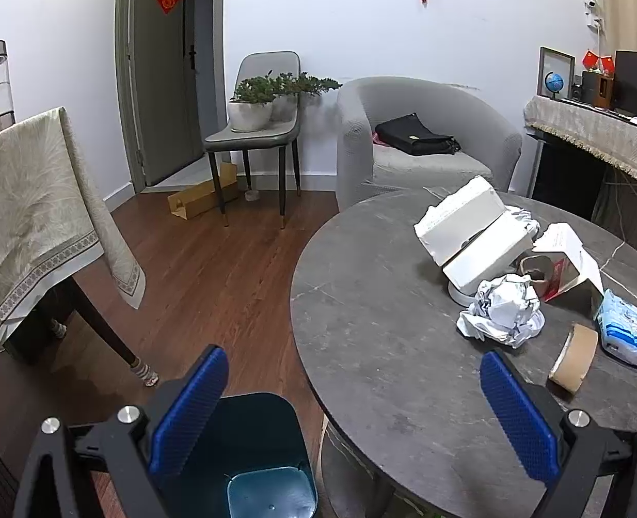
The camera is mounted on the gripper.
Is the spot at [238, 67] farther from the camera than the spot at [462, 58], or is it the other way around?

The spot at [238, 67].

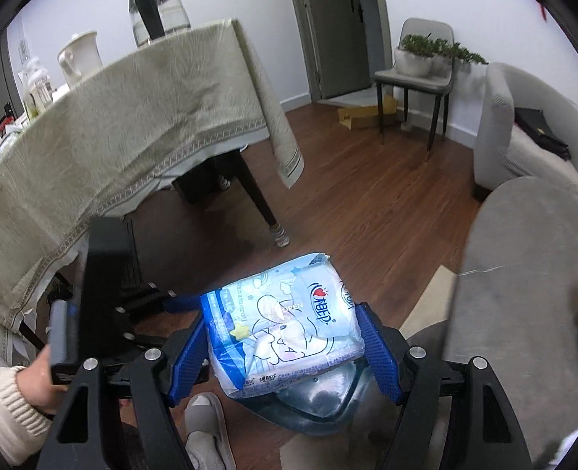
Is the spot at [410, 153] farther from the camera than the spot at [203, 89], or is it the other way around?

The spot at [410, 153].

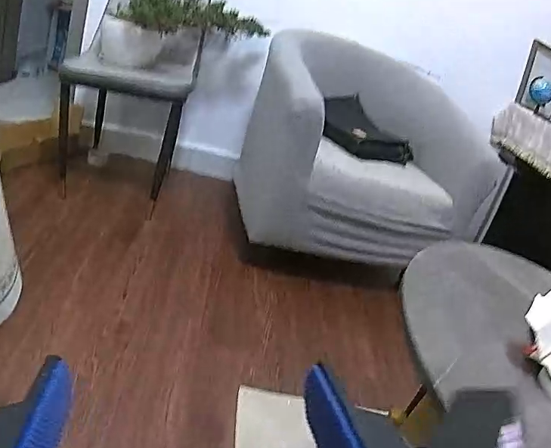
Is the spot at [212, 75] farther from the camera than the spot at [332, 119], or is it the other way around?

The spot at [212, 75].

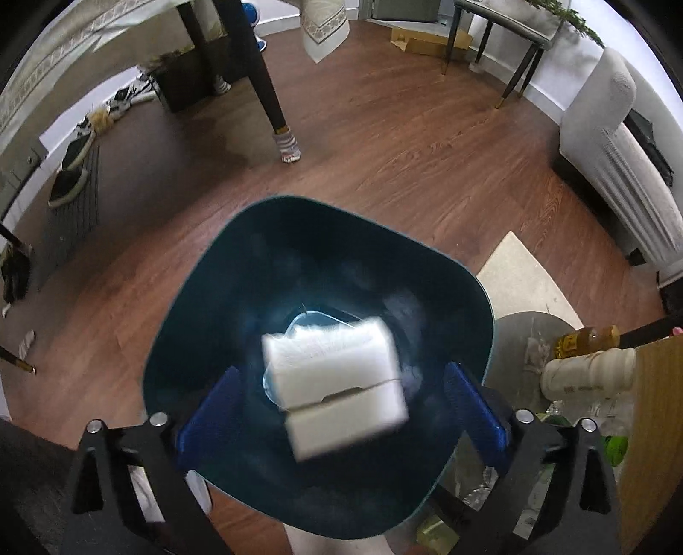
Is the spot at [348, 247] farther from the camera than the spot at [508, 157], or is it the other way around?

The spot at [508, 157].

